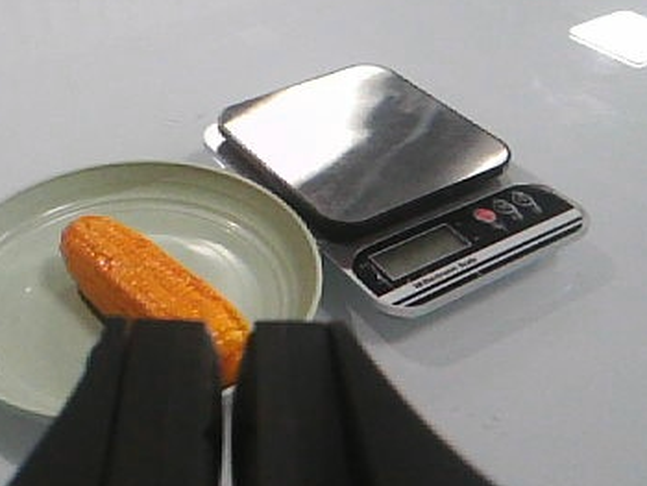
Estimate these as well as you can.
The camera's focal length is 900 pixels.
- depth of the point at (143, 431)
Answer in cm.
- 9.0 centimetres
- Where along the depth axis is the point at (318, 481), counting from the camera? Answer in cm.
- 8.7 centimetres
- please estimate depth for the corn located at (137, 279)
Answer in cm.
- 43.4 centimetres
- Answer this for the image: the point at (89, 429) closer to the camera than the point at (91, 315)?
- yep
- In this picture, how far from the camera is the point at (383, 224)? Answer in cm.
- 49.9 centimetres
